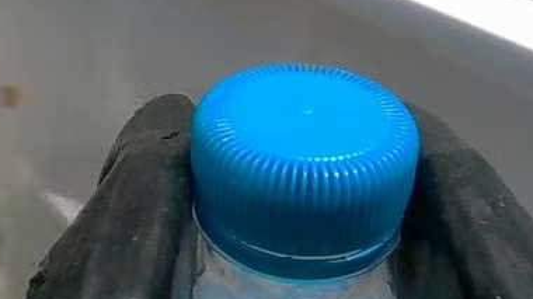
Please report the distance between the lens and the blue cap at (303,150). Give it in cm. About 6.7 centimeters from the camera.
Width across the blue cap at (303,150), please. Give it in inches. I'd estimate 1.1 inches.
